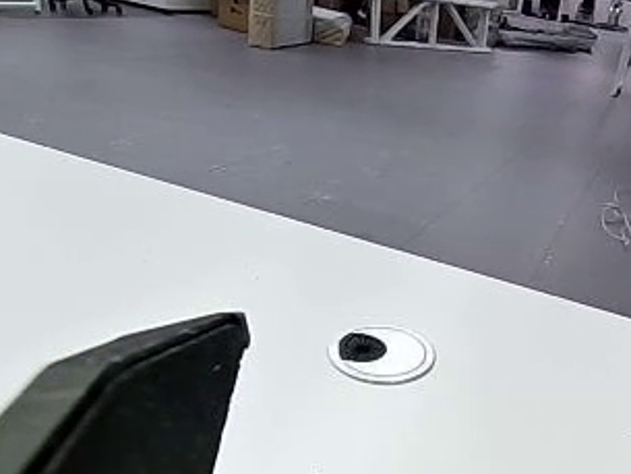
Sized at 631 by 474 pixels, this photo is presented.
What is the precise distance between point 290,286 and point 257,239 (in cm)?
8.0

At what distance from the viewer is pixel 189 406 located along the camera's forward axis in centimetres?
8.6

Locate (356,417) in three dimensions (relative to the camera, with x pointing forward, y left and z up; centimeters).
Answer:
(30.4, -2.0, -8.8)

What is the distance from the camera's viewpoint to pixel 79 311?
391 millimetres

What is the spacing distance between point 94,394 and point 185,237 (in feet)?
1.40

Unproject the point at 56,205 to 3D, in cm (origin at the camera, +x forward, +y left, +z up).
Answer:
(53.1, 19.1, 2.1)

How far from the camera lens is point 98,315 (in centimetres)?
38.6

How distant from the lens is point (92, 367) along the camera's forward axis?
0.07m

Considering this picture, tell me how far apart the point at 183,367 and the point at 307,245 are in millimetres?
402

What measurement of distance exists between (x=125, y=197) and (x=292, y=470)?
0.34 metres

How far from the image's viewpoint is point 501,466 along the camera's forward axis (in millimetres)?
273

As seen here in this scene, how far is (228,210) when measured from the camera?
543 mm

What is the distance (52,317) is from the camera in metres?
0.38

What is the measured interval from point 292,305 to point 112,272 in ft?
0.39

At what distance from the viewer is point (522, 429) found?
0.969 feet

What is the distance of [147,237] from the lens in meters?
0.49

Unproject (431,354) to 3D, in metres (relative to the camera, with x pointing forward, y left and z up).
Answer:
(0.354, -0.067, -0.068)

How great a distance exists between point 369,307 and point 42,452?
348 mm
